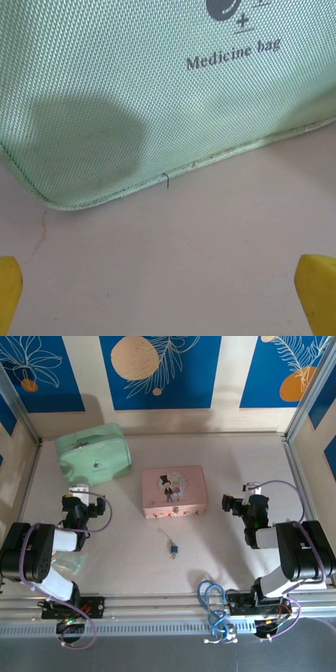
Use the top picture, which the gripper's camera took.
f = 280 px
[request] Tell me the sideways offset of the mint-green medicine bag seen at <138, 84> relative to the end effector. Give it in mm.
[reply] 8 mm to the left
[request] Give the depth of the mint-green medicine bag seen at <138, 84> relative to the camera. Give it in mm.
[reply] 124 mm
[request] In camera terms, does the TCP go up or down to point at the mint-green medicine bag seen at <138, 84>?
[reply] up
